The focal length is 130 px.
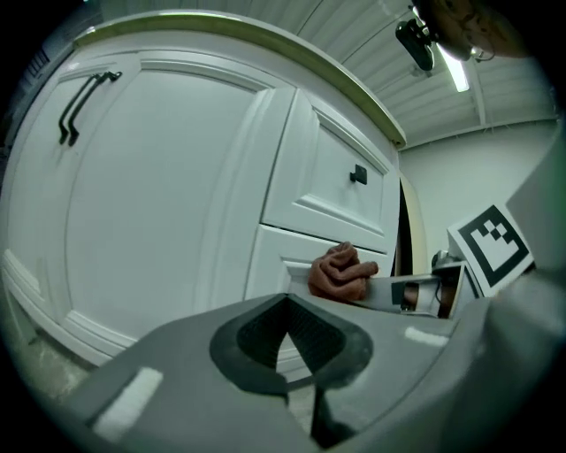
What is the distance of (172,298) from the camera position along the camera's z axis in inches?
4.15

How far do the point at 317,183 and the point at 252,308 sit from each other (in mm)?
166

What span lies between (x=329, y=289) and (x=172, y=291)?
163mm

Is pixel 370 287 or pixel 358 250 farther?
pixel 358 250

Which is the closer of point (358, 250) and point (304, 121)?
point (304, 121)

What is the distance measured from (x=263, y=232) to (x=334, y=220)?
0.355 ft

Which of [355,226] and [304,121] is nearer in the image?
[304,121]

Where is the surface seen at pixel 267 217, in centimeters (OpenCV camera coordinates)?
(-1.8, -1.0, 14.6)

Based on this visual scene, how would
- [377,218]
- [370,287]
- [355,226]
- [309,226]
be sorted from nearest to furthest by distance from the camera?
[370,287] → [309,226] → [355,226] → [377,218]

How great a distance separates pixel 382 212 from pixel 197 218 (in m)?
0.328

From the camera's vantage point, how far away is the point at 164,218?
0.104m

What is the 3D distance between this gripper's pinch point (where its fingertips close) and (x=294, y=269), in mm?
47

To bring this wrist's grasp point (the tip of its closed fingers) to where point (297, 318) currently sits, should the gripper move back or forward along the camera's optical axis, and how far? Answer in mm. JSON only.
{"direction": "back", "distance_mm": 22}

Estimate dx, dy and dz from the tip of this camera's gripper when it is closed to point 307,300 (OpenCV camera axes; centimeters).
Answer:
(1.0, 0.3, -1.7)

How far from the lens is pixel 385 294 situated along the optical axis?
0.316ft

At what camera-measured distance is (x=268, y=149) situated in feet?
0.471

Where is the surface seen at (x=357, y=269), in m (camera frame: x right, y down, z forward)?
(0.078, 0.046, 0.127)

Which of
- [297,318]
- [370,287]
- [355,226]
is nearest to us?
[297,318]

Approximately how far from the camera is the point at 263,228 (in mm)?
139

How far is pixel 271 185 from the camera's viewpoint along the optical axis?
14.6 centimetres

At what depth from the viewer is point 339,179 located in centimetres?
19.9

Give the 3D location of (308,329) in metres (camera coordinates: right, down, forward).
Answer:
(0.016, 0.070, 0.076)

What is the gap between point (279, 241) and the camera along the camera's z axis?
147 millimetres

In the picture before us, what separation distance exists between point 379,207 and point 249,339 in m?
0.312

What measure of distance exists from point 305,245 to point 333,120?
21.5 cm

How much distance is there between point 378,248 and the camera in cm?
24.2

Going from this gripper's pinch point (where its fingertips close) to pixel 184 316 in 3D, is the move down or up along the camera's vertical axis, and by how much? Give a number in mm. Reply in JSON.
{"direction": "down", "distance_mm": 45}
